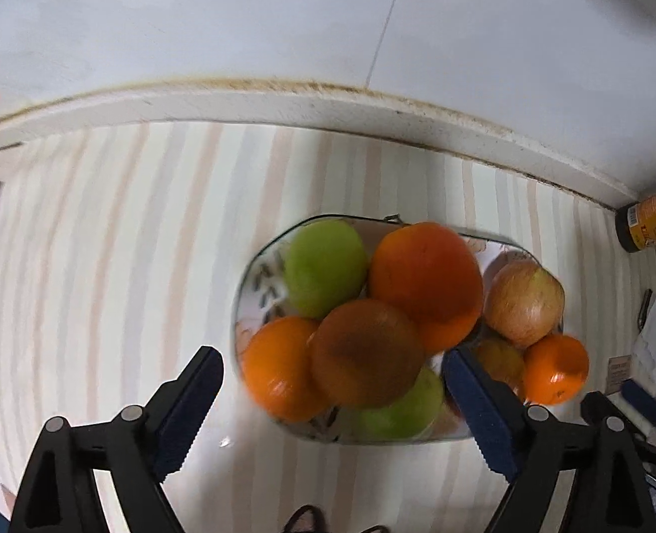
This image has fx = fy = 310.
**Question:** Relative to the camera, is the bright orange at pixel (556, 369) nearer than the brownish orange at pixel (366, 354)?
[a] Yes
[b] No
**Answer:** [b]

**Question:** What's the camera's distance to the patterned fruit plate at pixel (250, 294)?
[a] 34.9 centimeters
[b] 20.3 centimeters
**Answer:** [b]

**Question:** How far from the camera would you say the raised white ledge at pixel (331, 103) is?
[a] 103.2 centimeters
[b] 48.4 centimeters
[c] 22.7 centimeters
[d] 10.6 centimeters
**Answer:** [c]

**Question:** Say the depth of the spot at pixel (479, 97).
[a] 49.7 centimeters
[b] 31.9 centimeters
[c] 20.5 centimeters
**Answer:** [c]

